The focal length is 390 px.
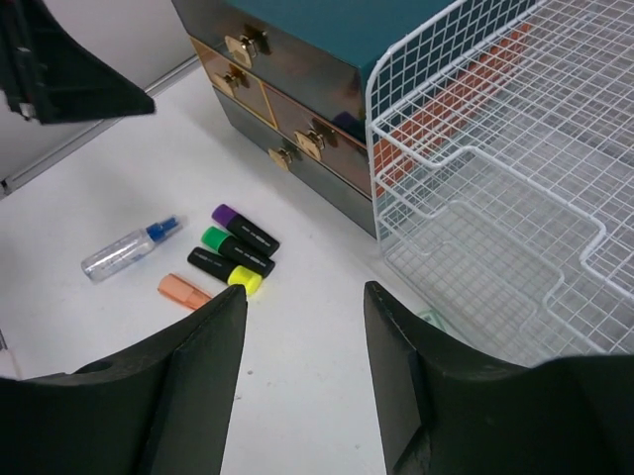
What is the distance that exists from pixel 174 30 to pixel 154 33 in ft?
0.151

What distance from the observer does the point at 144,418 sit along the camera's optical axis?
0.061 meters

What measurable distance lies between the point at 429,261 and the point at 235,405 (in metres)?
0.254

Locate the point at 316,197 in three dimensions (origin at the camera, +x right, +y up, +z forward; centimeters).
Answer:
(-0.3, 5.6, 51.4)

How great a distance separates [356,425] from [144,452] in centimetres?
33.1

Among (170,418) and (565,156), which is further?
(565,156)

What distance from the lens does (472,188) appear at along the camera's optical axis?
0.471 meters

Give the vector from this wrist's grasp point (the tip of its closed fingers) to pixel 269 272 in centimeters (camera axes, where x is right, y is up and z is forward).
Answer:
(-5.3, -1.9, 31.4)

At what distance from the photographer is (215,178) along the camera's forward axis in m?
0.566

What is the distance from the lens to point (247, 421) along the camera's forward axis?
38.0cm

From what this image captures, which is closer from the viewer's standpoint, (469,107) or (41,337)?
(469,107)

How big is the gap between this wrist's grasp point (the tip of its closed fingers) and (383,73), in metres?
0.182

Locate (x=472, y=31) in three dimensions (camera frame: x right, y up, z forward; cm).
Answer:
(11.9, 16.3, 30.1)

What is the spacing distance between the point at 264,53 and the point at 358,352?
0.996 ft

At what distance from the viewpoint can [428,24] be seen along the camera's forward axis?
251 mm

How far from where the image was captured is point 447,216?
1.511ft

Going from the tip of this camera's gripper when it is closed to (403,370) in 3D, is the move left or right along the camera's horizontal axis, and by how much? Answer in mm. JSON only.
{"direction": "right", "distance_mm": 22}

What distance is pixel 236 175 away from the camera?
22.13 inches

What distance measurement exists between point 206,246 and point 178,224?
53mm

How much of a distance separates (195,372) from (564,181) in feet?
1.615

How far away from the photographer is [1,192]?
660 millimetres

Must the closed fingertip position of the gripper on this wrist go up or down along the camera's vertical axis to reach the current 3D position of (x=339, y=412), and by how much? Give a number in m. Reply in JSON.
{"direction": "down", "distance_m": 0.143}

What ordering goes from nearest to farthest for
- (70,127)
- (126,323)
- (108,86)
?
(108,86) → (126,323) → (70,127)

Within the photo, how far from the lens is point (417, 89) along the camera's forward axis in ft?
0.947

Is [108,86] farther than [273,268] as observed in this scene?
No

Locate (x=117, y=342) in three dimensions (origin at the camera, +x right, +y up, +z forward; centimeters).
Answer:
(-23.5, -12.0, 45.3)

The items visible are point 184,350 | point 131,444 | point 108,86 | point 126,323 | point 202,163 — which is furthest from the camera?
point 202,163
